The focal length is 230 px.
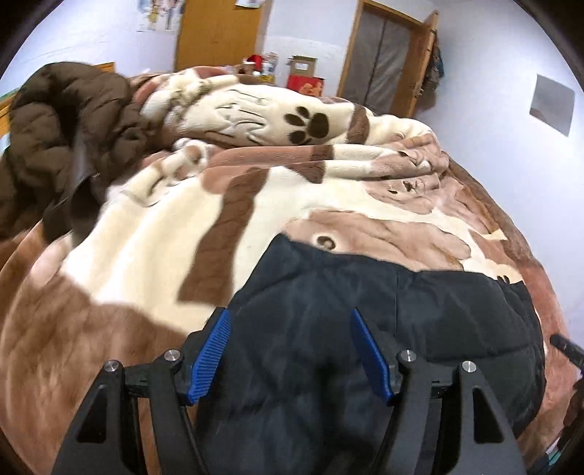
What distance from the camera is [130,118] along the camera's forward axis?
1.118 feet

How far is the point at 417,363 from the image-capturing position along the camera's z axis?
0.064 m

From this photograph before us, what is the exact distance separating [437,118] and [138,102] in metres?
2.491

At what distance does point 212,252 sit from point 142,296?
0.116 metres

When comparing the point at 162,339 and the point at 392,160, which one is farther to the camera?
the point at 392,160

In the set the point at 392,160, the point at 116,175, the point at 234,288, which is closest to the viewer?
the point at 234,288

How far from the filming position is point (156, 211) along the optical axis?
31.3cm

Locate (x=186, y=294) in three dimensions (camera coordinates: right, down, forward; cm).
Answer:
(-12.2, 5.2, 24.7)

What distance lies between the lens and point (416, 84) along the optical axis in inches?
54.17

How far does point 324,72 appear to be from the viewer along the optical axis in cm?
190.8

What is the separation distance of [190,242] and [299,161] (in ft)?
1.083

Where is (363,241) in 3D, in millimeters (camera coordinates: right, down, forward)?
(127, -17, 365)

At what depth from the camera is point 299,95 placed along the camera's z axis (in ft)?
1.695

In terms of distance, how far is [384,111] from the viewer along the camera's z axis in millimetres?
2384

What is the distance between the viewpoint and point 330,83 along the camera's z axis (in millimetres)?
2002

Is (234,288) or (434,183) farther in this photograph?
(434,183)

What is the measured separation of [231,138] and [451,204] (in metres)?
0.668
